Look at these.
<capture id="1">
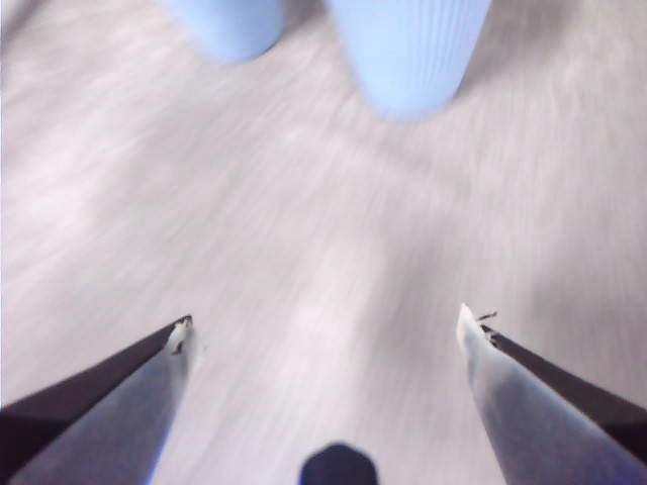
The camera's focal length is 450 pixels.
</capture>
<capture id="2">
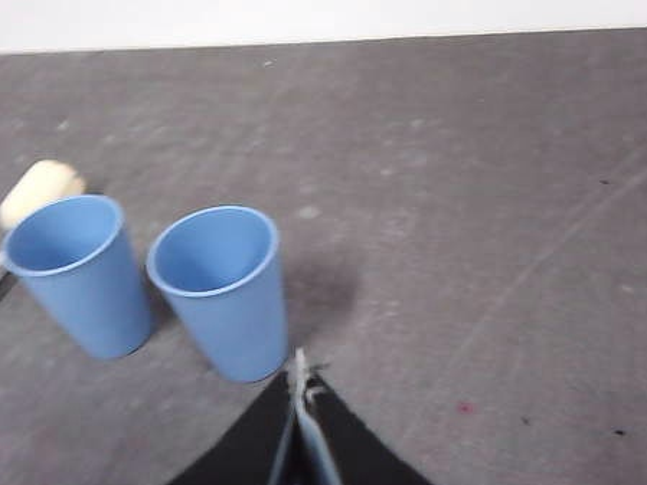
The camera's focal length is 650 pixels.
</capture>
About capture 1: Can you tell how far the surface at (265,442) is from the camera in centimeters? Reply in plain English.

Depth: 21.1 cm.

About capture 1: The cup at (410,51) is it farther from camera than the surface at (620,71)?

No

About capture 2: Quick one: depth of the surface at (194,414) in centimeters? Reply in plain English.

44.1 cm from the camera.

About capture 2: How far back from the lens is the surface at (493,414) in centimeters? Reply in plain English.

40.8 cm, roughly.

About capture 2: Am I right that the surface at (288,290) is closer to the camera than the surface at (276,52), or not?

Yes

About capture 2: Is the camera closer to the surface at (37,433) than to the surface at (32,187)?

Yes

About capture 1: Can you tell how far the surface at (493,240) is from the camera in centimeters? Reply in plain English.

It's roughly 22.0 cm from the lens.

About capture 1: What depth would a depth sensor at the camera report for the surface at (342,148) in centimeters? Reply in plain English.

I'd say 25.0 cm.

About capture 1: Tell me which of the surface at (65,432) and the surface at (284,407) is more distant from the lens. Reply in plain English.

The surface at (284,407) is further away.

